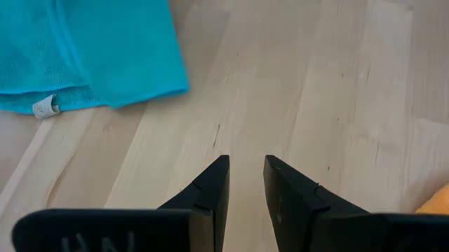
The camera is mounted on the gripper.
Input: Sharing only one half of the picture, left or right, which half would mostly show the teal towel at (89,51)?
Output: Left
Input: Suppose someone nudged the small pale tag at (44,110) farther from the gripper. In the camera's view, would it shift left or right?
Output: Left
